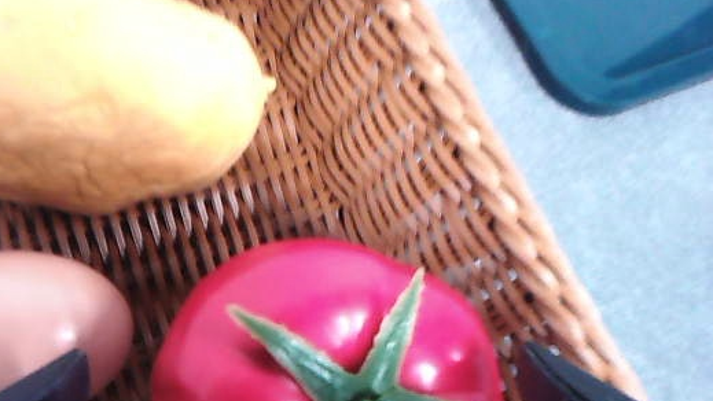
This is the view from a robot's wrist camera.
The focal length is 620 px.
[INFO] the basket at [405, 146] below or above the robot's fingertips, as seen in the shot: above
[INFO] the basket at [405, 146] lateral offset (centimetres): right: 2.8
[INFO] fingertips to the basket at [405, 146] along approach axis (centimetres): 7.2
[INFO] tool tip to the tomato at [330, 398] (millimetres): 8
